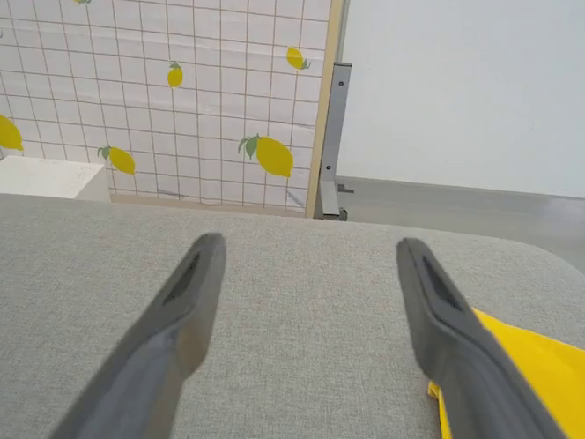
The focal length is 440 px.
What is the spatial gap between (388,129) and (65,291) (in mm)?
894

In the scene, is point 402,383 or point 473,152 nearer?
point 402,383

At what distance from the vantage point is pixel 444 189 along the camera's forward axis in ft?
4.006

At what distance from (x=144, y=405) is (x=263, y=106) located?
0.850 metres

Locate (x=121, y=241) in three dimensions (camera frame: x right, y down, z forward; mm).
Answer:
(-155, 20, 396)

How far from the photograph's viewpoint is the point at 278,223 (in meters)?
0.457

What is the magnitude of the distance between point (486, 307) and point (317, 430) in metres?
0.197

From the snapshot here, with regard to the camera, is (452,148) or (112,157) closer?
(112,157)

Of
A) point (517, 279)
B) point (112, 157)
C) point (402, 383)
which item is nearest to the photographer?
point (402, 383)

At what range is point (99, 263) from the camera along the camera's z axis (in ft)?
1.207

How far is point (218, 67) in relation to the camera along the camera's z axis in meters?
0.835

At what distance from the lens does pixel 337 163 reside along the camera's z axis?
1.137 meters

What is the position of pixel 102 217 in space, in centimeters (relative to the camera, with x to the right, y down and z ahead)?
(-18.7, -0.2, 42.9)

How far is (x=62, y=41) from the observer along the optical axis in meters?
0.815

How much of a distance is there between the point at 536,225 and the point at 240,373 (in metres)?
1.121

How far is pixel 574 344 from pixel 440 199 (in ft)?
2.980

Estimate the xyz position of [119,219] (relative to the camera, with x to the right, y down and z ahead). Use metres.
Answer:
(-0.170, 0.000, 0.430)

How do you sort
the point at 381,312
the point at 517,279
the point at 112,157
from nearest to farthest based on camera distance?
1. the point at 381,312
2. the point at 517,279
3. the point at 112,157

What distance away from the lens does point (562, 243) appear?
3.626 ft

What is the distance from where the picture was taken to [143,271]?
364mm

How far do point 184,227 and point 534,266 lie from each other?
359mm

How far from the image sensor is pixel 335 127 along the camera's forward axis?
1057mm
